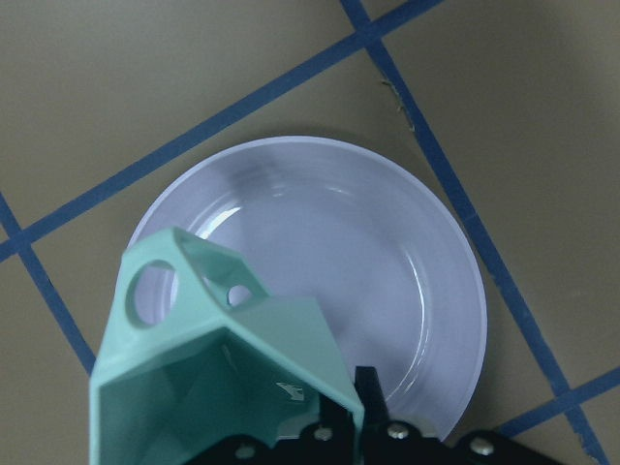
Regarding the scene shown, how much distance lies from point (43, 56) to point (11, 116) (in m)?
0.04

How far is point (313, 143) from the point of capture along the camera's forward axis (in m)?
0.23

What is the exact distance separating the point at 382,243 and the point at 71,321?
19.4 cm

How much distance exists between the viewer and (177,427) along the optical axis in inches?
6.46

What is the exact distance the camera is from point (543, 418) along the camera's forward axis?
10.27 inches

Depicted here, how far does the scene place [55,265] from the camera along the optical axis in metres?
0.27

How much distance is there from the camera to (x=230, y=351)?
22.0 cm

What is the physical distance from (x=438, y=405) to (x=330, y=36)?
0.700 ft

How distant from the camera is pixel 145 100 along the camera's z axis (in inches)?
10.25

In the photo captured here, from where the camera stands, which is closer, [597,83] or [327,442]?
[327,442]

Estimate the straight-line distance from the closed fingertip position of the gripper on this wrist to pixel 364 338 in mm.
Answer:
101

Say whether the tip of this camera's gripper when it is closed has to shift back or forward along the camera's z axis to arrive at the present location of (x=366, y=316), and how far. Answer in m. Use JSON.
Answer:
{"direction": "forward", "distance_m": 0.098}

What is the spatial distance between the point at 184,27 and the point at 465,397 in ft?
0.84

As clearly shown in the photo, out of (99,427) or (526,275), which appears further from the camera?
(526,275)

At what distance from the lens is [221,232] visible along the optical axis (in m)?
0.26

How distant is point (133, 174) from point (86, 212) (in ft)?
0.12

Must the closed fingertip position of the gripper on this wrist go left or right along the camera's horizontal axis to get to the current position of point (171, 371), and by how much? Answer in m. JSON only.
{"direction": "left", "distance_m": 0.063}

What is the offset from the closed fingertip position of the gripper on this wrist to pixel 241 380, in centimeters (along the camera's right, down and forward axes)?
(-4.7, 1.3, 5.7)

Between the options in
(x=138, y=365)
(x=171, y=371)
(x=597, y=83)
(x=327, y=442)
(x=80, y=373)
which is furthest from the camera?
(x=80, y=373)

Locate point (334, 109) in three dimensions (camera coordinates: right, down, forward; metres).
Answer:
(0.012, -0.070, 0.254)

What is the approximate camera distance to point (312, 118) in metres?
0.26

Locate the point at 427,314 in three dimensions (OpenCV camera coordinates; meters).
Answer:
(0.065, 0.045, 0.253)

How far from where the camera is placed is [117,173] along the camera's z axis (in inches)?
10.42

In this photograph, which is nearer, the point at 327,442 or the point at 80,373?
the point at 327,442

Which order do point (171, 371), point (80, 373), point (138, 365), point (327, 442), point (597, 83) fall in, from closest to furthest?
point (327, 442) < point (138, 365) < point (171, 371) < point (597, 83) < point (80, 373)

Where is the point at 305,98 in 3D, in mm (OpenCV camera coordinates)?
(-4, -77, 254)
